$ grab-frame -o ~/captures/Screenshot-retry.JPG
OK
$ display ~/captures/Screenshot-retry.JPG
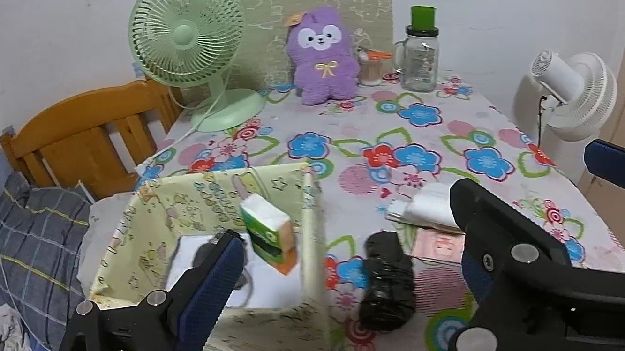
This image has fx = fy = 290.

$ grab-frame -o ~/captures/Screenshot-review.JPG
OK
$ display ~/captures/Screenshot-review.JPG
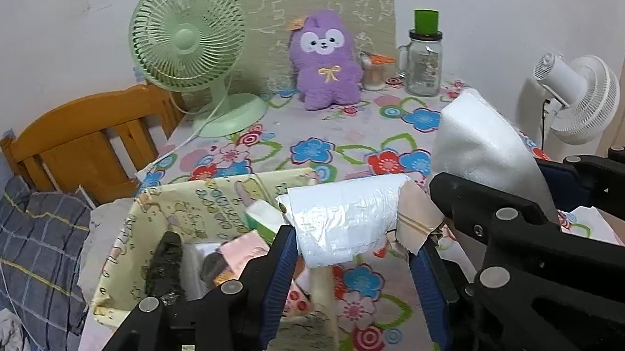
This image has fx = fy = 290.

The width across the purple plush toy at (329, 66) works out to 12.3 cm.
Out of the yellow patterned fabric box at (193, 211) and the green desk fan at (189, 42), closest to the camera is the yellow patterned fabric box.
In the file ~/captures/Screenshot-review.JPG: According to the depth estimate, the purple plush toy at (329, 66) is 56.0 cm from the camera.
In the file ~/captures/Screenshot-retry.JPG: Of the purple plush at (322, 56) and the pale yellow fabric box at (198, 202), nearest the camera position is the pale yellow fabric box.
